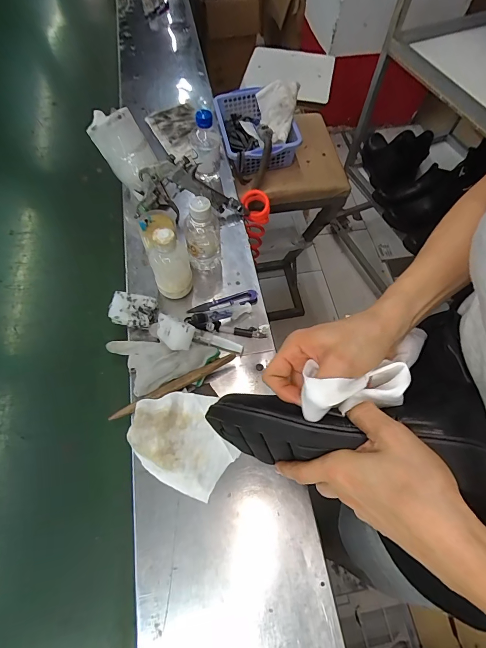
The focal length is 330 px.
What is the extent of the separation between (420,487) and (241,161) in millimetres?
709

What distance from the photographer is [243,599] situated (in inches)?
15.57

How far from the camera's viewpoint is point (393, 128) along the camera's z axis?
7.472ft

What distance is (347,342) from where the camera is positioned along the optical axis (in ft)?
0.843

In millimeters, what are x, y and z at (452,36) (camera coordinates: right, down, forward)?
(645, -885, 1027)

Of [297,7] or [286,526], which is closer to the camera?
[286,526]

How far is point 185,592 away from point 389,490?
32.6 cm

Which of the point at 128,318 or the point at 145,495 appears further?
the point at 128,318

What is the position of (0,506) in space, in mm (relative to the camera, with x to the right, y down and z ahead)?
(-335, 252, 461)

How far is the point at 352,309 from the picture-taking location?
1530 millimetres

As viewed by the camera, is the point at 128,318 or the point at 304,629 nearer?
the point at 304,629

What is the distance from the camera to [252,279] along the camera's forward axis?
60.5cm

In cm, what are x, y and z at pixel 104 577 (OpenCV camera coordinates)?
(-19.4, 35.6, 46.8)

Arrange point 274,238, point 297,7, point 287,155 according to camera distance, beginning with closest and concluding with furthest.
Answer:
point 287,155, point 274,238, point 297,7

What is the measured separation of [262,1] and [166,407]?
8.668 feet

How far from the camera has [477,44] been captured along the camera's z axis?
1077 millimetres

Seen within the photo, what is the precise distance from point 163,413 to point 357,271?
136.9 centimetres

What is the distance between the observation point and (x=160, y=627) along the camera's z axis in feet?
1.244

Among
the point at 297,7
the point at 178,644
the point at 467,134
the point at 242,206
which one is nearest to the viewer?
the point at 178,644

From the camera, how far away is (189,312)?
1.829ft

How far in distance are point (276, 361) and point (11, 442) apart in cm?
44.7

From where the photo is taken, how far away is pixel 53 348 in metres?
0.540

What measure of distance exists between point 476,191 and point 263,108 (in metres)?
0.681
